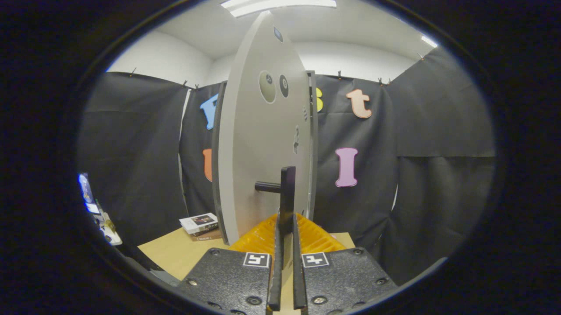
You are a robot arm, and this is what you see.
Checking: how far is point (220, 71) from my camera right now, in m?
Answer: About 0.892 m
